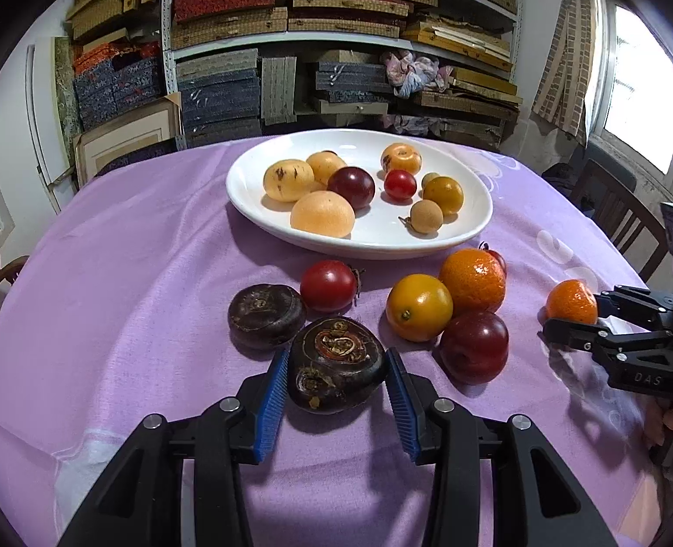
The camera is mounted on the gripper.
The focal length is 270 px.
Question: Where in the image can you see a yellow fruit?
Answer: (418, 307)

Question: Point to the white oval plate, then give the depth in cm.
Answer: (424, 246), 16cm

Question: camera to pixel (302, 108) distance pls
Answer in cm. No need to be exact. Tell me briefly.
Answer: About 122cm from the camera.

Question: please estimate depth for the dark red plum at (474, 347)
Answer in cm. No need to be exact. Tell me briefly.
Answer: Approximately 11cm.

